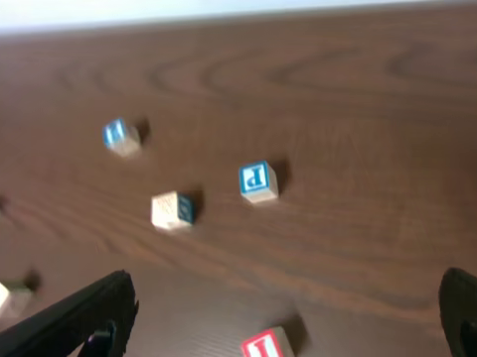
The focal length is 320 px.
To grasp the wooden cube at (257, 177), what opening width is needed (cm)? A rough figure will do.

3 centimeters

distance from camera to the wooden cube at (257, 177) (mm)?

314 millimeters

